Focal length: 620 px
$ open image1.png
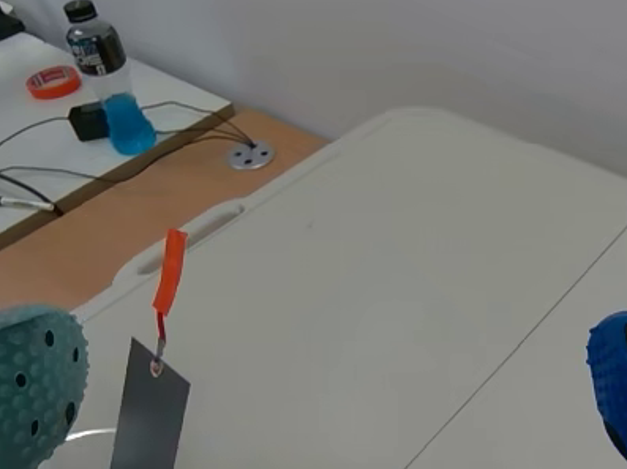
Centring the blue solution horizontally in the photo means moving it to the right.
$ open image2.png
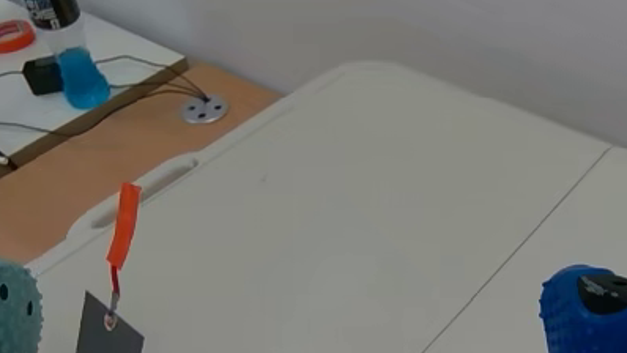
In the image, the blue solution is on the left.
